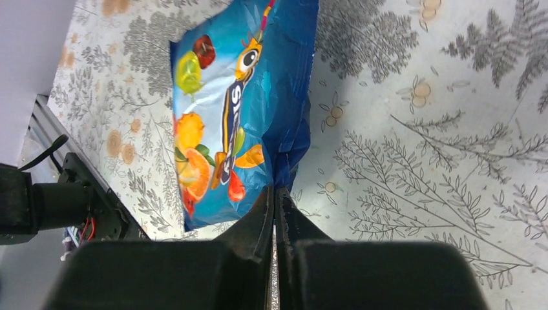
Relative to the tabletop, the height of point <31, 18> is 38 mm.
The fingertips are 80 mm off the tabletop.
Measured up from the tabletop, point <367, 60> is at 0 mm.
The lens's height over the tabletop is 208 mm.
